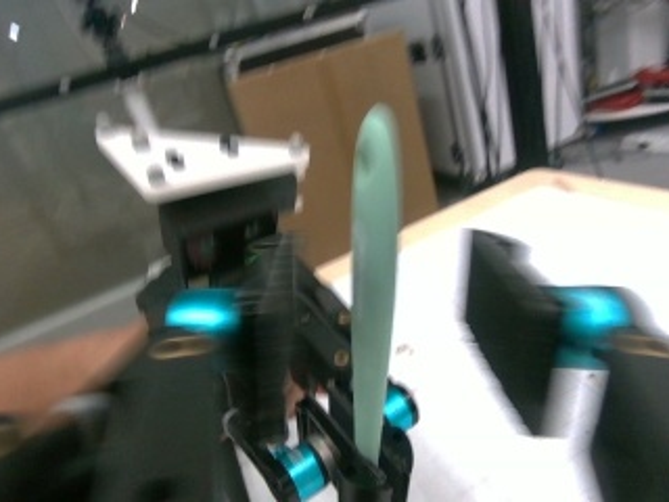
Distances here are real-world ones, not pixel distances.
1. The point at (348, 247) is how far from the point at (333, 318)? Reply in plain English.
186.1 cm or so.
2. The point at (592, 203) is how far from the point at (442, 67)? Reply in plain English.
188.3 cm or so.
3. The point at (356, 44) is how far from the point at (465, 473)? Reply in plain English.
185.0 cm or so.
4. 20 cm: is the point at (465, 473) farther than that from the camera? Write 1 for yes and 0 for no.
1
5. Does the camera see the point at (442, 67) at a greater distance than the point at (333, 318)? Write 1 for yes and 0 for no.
1
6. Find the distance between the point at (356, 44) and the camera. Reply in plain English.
It's roughly 185.7 cm from the lens.
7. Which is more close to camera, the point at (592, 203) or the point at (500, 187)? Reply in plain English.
Closer: the point at (592, 203)
